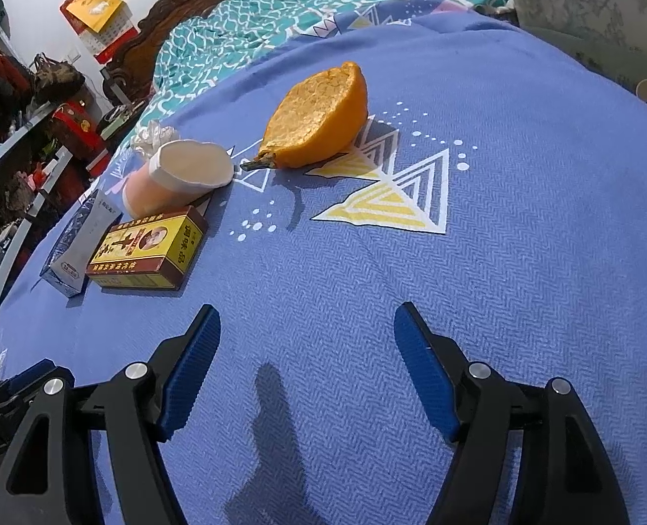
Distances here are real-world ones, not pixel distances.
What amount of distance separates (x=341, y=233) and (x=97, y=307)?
0.758 ft

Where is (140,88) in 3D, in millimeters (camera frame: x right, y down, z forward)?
(-1321, -1241, 1677)

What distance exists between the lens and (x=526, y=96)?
0.578ft

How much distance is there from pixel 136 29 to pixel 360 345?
2.486 metres

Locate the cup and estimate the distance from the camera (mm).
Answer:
[179, 178], 198 mm

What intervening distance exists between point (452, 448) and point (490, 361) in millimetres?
36

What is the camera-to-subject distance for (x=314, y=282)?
0.158 metres

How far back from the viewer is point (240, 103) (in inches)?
15.42

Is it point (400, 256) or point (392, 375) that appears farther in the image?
point (400, 256)

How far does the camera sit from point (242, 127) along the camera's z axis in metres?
0.329

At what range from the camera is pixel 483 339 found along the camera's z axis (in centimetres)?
11.0

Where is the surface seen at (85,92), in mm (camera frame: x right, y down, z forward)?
(-1746, -1225, 1498)

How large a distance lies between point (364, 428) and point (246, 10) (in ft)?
6.820

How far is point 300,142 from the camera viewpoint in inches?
7.25

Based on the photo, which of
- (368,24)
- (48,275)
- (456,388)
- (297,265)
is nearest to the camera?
(456,388)

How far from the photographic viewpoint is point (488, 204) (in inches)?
5.63

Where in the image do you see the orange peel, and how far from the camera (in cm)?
[320,117], 18.0 cm

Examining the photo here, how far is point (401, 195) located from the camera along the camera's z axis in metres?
0.169

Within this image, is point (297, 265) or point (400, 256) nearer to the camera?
point (400, 256)
